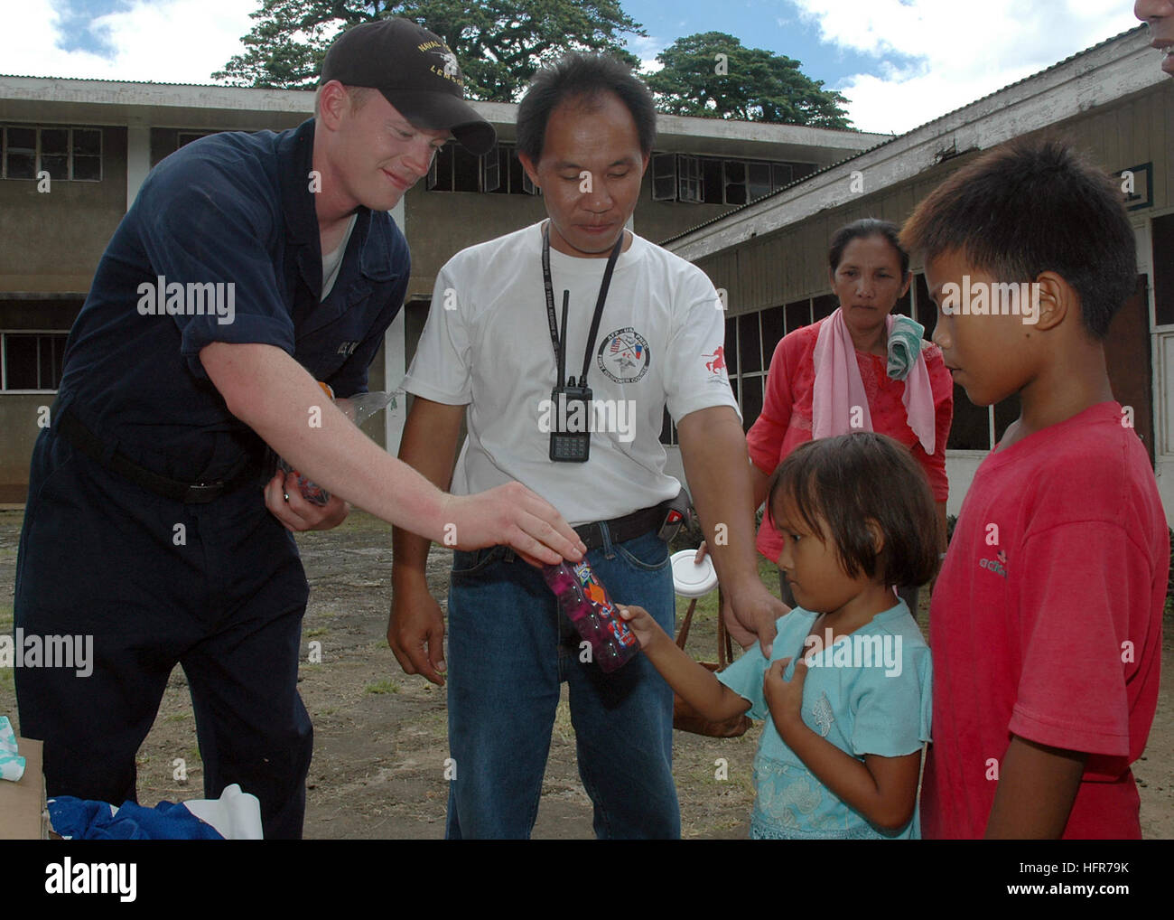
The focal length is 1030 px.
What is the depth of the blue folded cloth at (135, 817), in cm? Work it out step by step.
Edges: (50, 825), (210, 825)
Physical size ≈ 25.2 cm
Apparent size = 210 − 50 = 160 px
Distance from the camera = focal length × physical size / apparent size = 1030 × 25.2 / 160 = 162.2 cm
